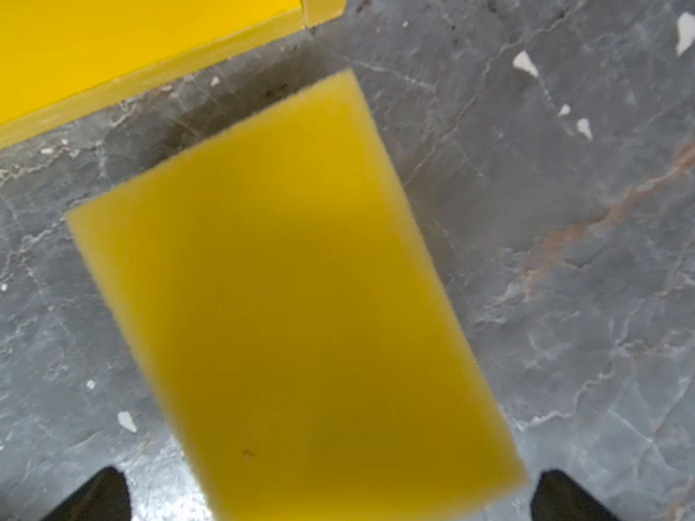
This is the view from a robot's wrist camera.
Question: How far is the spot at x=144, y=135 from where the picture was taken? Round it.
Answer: The camera is 5 in from the spot at x=144, y=135.

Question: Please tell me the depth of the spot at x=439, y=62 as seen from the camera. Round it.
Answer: Approximately 5 in.

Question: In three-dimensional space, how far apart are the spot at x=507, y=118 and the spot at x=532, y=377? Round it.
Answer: About 3 in.

